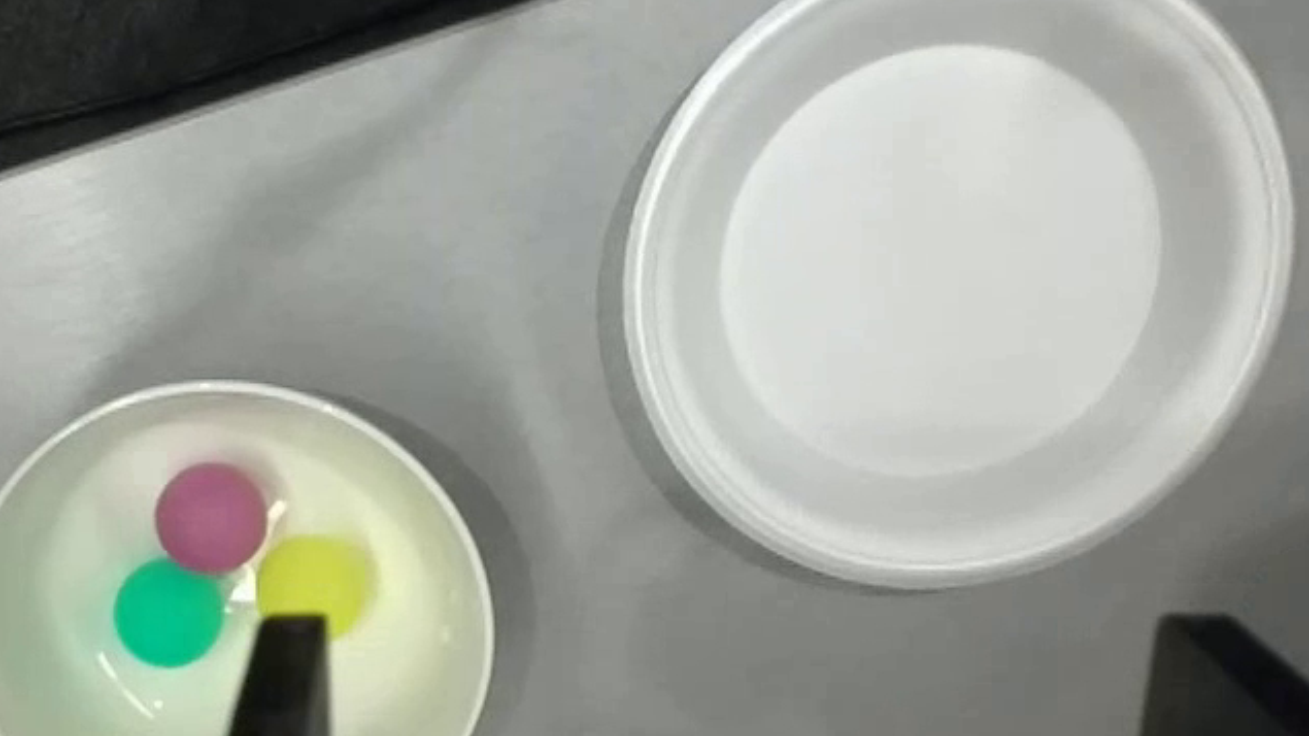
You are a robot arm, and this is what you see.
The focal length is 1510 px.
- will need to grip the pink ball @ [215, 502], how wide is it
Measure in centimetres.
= 3.7
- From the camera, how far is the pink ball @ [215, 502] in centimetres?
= 52.2
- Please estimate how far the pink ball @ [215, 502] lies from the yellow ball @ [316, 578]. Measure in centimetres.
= 4.6
